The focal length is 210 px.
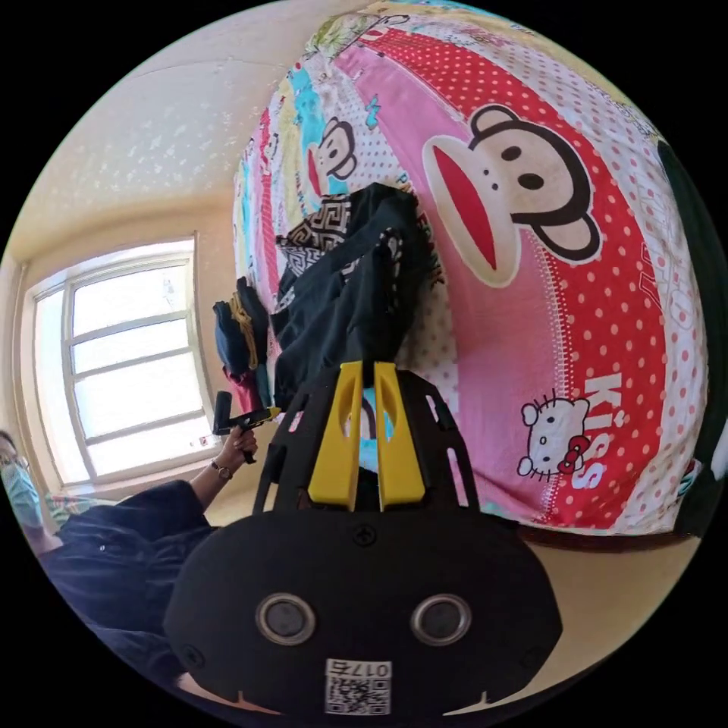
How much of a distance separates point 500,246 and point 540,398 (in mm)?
140

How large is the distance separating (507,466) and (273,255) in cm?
70.4

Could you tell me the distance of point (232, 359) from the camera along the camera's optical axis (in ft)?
2.333

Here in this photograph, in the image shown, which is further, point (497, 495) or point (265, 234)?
point (265, 234)

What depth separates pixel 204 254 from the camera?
116.9 cm

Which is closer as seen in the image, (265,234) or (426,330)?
(426,330)

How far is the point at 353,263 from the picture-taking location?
27.8 cm

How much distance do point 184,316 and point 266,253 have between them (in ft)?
4.166

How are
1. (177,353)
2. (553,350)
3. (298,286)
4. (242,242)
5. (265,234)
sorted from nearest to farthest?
(553,350) → (298,286) → (265,234) → (242,242) → (177,353)

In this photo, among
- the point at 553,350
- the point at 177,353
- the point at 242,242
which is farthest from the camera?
the point at 177,353

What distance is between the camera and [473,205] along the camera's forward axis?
15.5cm

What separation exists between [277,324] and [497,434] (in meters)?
0.503

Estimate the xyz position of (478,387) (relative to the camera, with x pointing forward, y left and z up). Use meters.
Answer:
(0.193, -0.116, -0.017)

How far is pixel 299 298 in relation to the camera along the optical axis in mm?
414

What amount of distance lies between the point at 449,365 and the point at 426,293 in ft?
0.280

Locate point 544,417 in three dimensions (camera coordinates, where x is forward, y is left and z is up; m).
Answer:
(0.142, -0.160, -0.041)

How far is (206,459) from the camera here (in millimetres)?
1291

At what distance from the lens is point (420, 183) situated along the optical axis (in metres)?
0.192

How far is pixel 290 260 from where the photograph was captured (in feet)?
1.344

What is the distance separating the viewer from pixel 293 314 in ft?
1.444

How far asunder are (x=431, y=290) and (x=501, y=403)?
140 millimetres

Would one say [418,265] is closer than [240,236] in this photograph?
Yes

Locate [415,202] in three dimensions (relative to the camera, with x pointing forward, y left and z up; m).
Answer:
(0.207, -0.065, 0.203)
